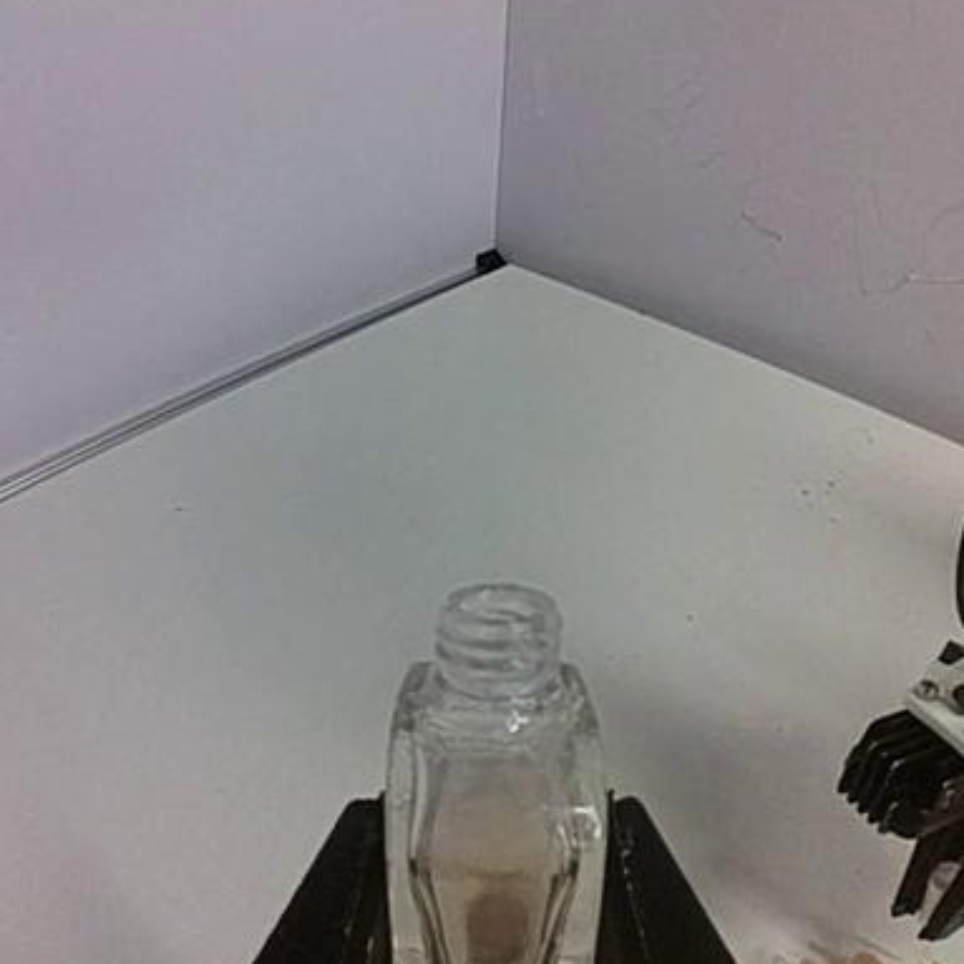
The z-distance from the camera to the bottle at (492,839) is 7.7 centimetres.
